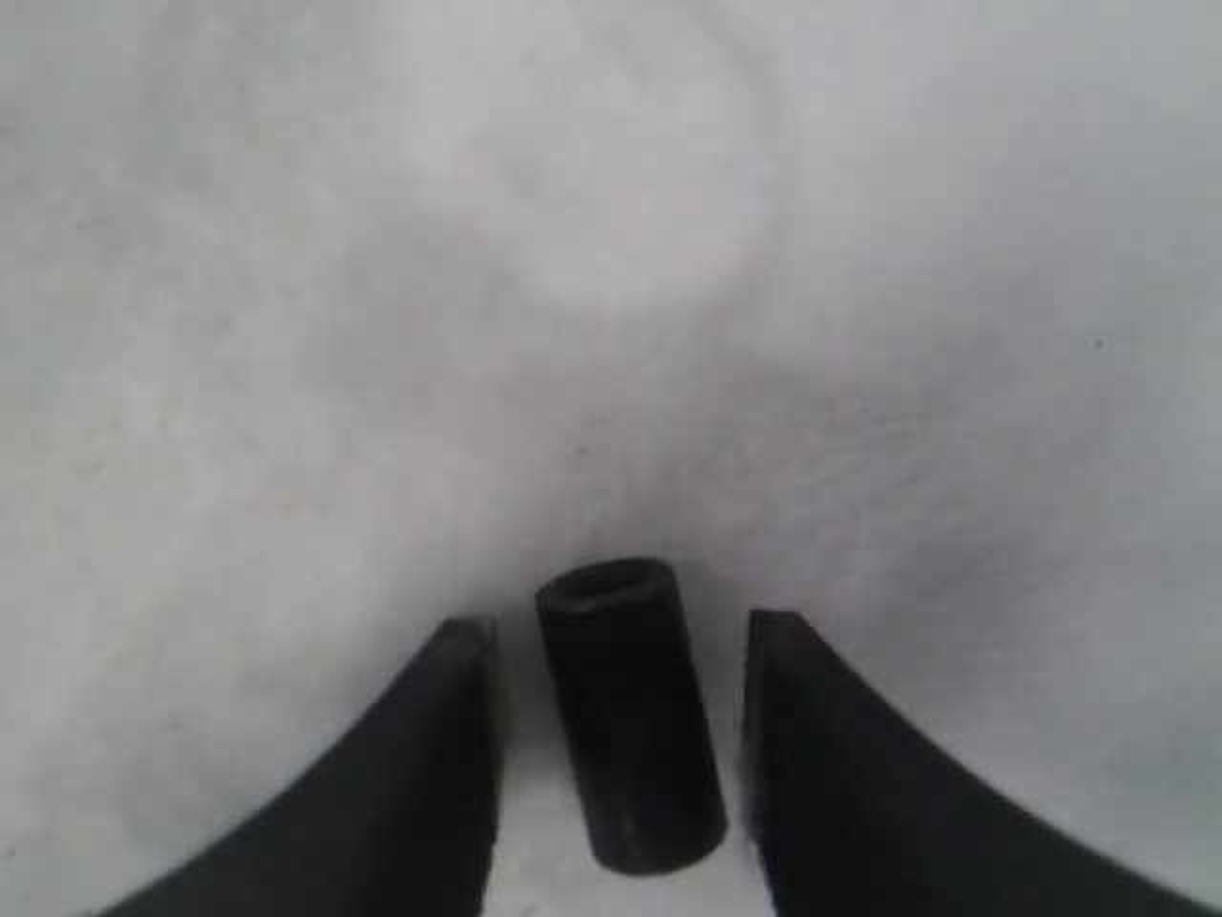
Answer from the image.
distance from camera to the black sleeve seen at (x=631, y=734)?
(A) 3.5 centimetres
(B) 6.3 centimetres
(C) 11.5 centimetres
C
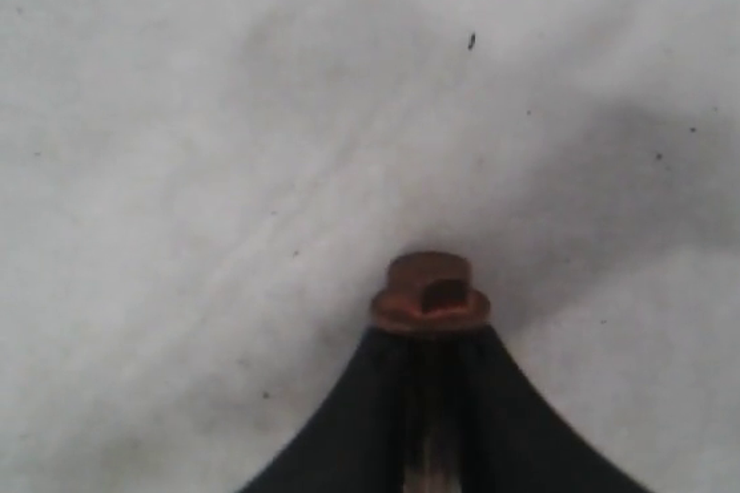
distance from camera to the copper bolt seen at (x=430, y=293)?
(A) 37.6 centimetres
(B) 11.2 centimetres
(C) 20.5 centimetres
B
